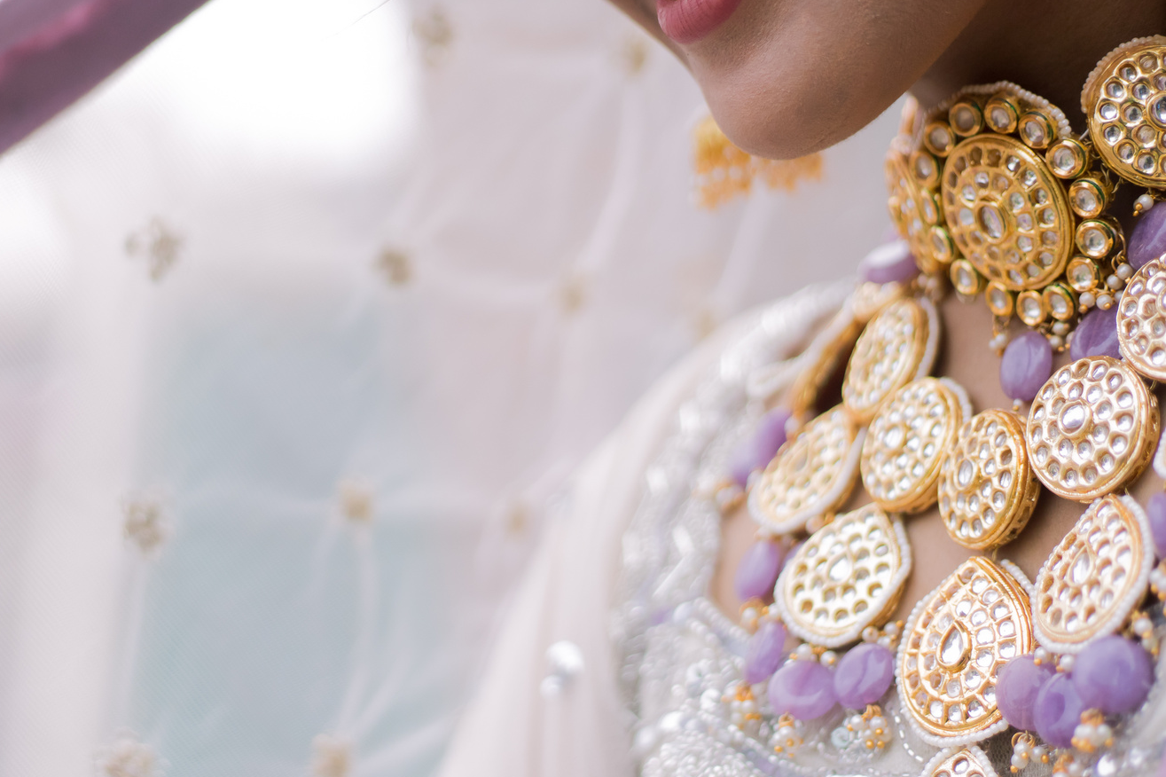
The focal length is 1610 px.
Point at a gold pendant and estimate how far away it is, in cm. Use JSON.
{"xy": [1008, 203], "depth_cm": 38.1}
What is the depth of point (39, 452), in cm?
47.7
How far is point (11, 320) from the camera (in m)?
0.476
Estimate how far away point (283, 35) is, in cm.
52.1
